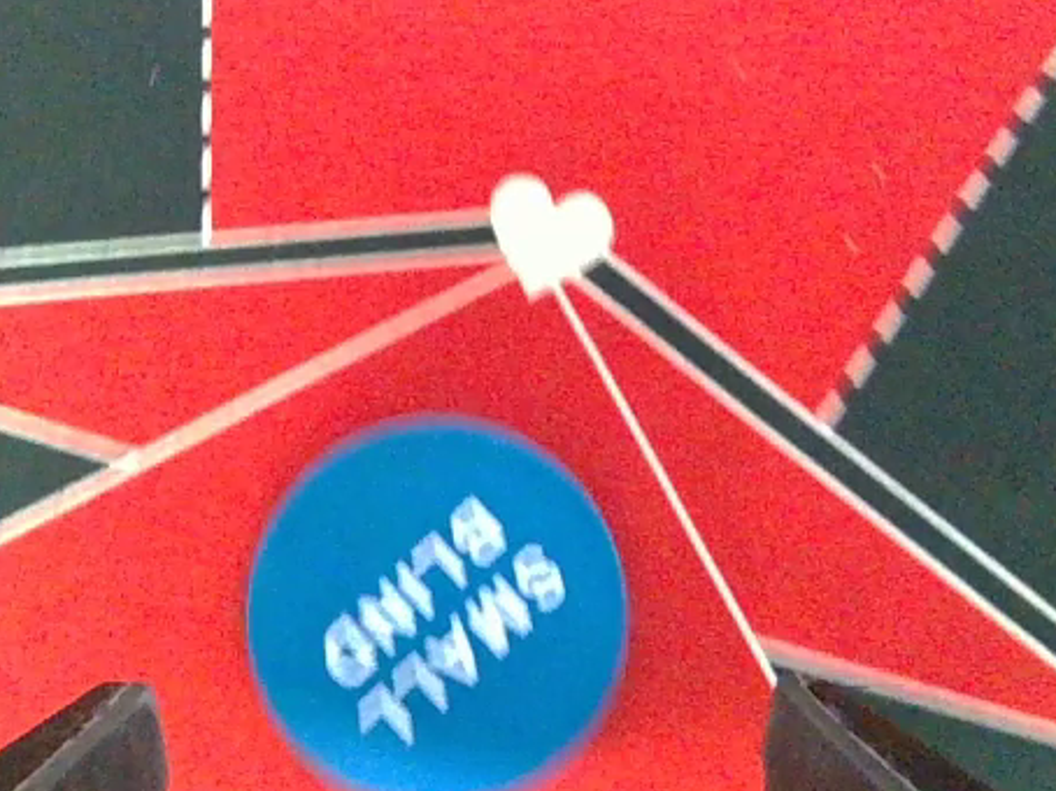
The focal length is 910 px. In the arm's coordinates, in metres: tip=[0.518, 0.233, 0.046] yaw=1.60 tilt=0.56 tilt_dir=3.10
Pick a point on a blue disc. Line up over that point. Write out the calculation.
Blue disc: at (438, 613)
Spot straight below the gripper: (457, 702)
Error right in the picture ≈ -0.003 m
Error up in the picture ≈ 0.011 m
Picture right, in the arm's axes = (cos(yaw), sin(yaw)) = (cos(1.60), sin(1.60)) = (-0.029, 1.000)
Picture up, in the arm's axes = (-sin(yaw), cos(yaw)) = (-1.000, -0.029)
Move = error right × picture right + error up × picture up = -0.003 × (-0.029, 1.000) + 0.011 × (-1.000, -0.029) = (-0.011, -0.003) m
New position = tip + move = (0.518, 0.233) + (-0.011, -0.003) = (0.507, 0.230) m
Distance to move = √((-0.011)² + (-0.003)²) = 0.011 m
Lined up before moving (within 0.02 m)? 0.011 < 0.02, so yes
